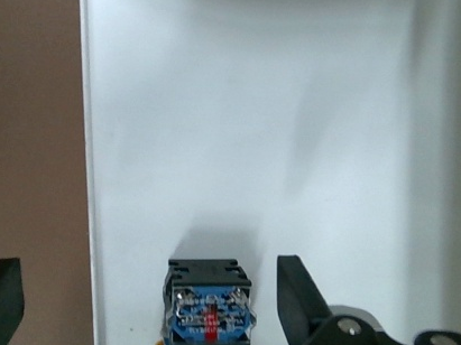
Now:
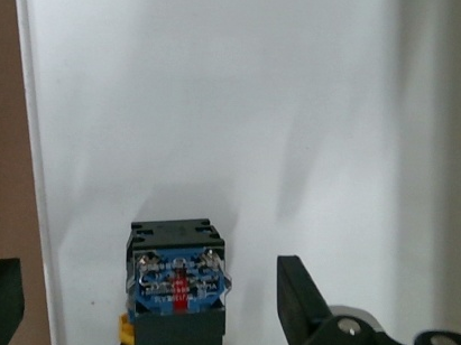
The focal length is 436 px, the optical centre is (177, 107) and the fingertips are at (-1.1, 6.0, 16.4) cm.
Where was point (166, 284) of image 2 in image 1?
[199, 317]
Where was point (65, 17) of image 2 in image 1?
[121, 81]
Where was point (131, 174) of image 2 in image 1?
[170, 217]
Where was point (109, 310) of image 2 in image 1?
[146, 337]
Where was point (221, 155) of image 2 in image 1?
[249, 202]
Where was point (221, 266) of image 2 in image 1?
[247, 303]
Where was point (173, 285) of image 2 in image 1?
[205, 318]
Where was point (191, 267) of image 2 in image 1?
[221, 303]
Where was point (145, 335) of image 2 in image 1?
out of view
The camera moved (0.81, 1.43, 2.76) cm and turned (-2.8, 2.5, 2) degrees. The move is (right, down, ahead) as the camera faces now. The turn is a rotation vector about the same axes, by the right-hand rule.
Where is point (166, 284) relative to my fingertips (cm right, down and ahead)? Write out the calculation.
Same point in image 1: (199, 317)
Lens distortion: small
Corrected for the turn = (199, 317) rotated by (2.8, -2.5, -2) degrees = (186, 290)
Disparity in x = 186 − 166 = 20 px
Pixels from centre = 186 − 177 = 9 px
Depth = (focal length × move right − pixels from centre × move ahead) / disparity = (436 × 0.81 − 9 × 2.76) / 20 = (353.16 − 24.84) / 20 = 328.32 / 20 = 16.4 cm
Right of the camera = (x − centre x) × depth / focal length = (166 − 177) × 16.4 / 436 = -0.4 cm
Down from the camera = (y − centre y) × depth / focal length = (284 − 107) × 16.4 / 436 = 6.7 cm
Offset = (right, down, depth) − fingertips = (-0.4, 6.7, 16.4) − (-1.1, 6.0, 16.4) = (0.7, 0.7, 0.0) cm
Is that point where the fingertips would close? yes
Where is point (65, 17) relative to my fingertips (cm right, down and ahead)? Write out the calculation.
Same point in image 1: (121, 81)
Lens distortion: small
Corrected for the turn = (121, 81) rotated by (2.8, -2.5, -2) degrees = (100, 62)
Disparity in y = 62 − 17 = 45 px
Pixels from centre = 62 − 107 = -45 px
Depth = (focal length × move down − pixels from centre × move ahead) / disparity = (436 × 1.43 − (-45) × 2.76) / 45 = (623.48 − (-124.2)) / 45 = 747.68 / 45 = 16.6 cm
Right of the camera = (x − centre x) × depth / focal length = (65 − 177) × 16.6 / 436 = -4.3 cm
Down from the camera = (y − centre y) × depth / focal length = (17 − 107) × 16.6 / 436 = -3.4 cm
Offset = (right, down, depth) − fingertips = (-4.3, -3.4, 16.6) − (-1.1, 6.0, 16.4) = (-3.2, -9.4, 0.2) cm
Is that point where the fingertips would close? no
